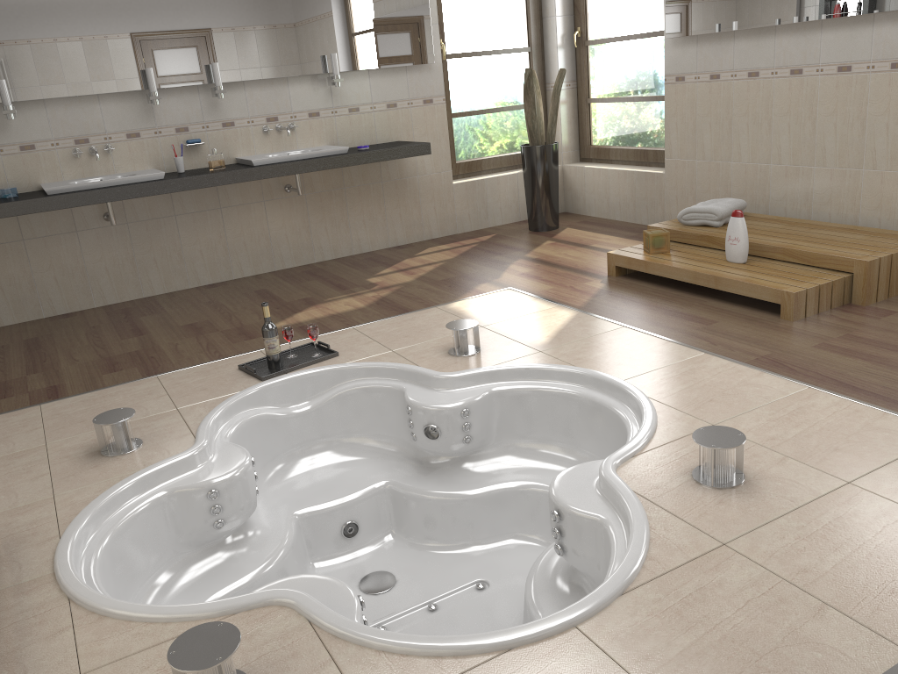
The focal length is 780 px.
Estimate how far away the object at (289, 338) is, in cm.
369.1
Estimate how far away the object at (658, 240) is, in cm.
445.0
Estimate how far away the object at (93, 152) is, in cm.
474.7
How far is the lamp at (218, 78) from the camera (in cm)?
494.9
